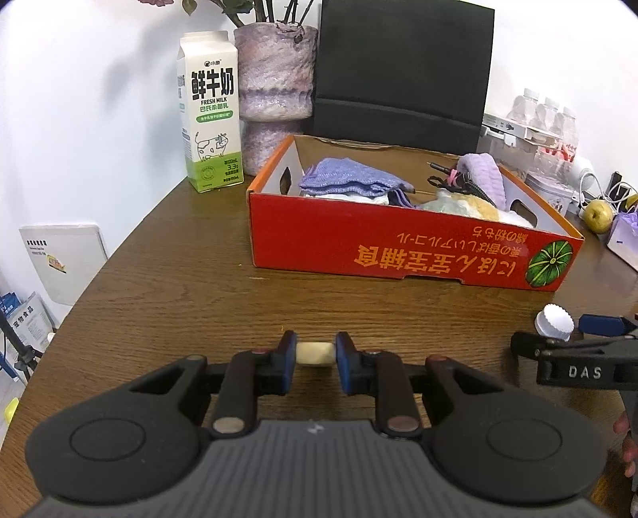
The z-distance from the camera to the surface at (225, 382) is 7.8 centimetres.
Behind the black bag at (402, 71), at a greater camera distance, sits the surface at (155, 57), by 5.8 centimetres.
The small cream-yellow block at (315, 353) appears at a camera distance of 14.2 centimetres.
